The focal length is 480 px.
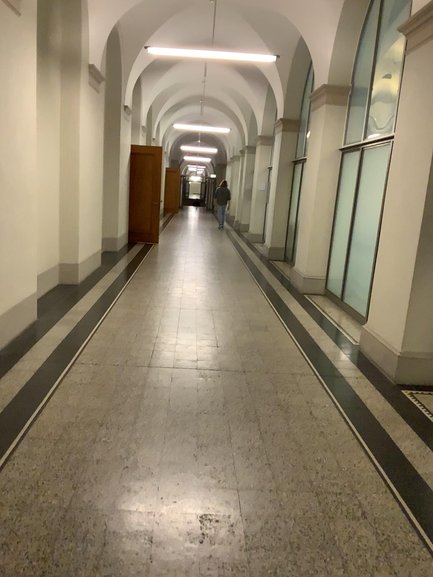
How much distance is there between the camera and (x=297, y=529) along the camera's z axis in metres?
2.18

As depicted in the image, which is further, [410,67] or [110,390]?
[410,67]

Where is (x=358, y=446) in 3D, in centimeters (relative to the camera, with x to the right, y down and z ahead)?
(87, 98, 295)

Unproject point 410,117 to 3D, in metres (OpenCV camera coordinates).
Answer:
(1.66, -1.46, 4.14)

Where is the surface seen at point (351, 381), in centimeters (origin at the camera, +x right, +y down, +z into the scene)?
(112, 78, 400)

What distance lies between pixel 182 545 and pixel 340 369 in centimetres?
255

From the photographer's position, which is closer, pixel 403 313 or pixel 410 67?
pixel 403 313

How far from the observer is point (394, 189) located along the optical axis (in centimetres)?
434

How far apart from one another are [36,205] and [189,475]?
3350 millimetres

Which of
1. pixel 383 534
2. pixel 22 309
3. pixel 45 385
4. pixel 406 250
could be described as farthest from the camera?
pixel 22 309

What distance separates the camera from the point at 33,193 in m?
4.63

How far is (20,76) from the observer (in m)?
3.91

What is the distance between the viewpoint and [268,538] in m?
2.11

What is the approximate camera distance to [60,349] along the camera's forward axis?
417 cm

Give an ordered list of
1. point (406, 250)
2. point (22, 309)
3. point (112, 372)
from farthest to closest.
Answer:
point (22, 309) → point (406, 250) → point (112, 372)

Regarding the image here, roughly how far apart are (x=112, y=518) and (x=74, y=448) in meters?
0.64

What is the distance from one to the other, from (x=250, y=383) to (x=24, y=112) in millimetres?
2927

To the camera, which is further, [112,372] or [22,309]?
[22,309]

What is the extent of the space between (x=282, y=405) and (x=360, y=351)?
1.66 m

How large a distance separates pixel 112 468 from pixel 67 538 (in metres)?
0.52

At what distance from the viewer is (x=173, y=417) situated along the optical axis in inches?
124

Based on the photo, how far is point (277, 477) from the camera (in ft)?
8.41

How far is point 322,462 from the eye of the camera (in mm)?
2746
